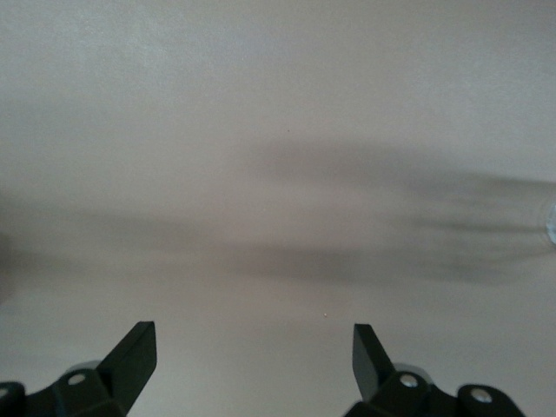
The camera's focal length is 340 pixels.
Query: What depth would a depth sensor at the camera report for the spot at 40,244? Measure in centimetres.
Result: about 29.5 centimeters
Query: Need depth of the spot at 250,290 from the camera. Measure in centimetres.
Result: about 31.3 centimeters
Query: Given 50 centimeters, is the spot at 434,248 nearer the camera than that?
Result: yes
